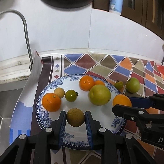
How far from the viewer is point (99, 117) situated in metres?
0.180

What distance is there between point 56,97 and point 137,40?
0.514 meters

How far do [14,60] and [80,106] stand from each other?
1.147 feet

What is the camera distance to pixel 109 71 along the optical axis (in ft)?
1.157

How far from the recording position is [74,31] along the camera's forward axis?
31.6cm

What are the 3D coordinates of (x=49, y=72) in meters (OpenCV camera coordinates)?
(-0.118, -0.036, 0.309)

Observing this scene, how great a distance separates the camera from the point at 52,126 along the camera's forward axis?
0.081 metres

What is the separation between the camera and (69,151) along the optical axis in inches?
4.77

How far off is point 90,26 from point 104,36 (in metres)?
0.078

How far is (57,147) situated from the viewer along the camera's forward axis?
0.058 m

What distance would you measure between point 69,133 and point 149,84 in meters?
0.393

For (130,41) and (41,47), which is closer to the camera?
(41,47)

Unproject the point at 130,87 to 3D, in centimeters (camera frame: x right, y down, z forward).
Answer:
(15.1, 1.3, 24.4)

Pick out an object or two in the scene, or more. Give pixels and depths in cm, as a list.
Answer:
- brown fruit (75,117): 10.5 cm
- shared plate (47,115): 16.7 cm

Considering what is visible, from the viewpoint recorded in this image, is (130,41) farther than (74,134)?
Yes

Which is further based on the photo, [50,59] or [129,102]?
[50,59]

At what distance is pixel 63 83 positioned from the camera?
255 millimetres

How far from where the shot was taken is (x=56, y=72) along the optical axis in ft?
1.034
